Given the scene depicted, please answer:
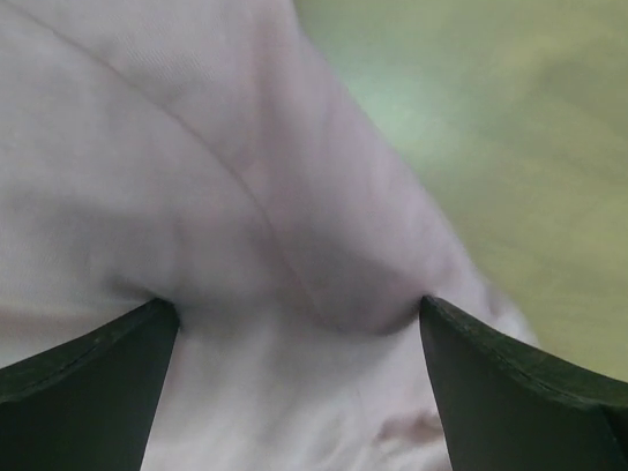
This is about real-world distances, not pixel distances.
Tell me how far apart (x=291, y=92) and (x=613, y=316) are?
0.187 meters

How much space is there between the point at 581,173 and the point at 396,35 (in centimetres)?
9.5

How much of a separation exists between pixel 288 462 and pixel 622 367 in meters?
0.179

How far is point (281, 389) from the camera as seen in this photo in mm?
171

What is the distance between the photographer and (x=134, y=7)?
0.385ft

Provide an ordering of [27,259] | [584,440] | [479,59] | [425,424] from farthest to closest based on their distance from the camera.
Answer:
[425,424] → [479,59] → [27,259] → [584,440]

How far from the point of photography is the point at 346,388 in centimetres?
18.1

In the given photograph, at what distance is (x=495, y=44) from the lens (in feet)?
0.486

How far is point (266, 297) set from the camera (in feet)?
0.513

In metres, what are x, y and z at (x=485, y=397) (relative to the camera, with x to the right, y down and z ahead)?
(0.037, 0.035, 0.095)

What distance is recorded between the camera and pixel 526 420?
7.6cm

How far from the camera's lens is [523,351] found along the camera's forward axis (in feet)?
0.310

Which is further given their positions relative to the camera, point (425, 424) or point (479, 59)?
point (425, 424)

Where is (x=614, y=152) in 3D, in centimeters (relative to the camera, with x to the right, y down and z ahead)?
(11.8, -3.2, 17.7)

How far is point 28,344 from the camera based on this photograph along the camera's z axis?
0.132 metres

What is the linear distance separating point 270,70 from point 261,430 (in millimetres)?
131

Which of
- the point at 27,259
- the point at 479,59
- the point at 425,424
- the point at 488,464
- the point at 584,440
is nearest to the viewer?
the point at 584,440

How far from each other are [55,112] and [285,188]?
0.066m

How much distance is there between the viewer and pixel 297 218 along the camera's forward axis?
0.149 m

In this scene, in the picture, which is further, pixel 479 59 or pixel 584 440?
pixel 479 59

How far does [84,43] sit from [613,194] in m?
0.197

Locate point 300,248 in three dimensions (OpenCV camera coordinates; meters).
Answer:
(-0.004, 0.005, 0.153)

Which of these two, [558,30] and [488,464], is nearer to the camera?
[488,464]
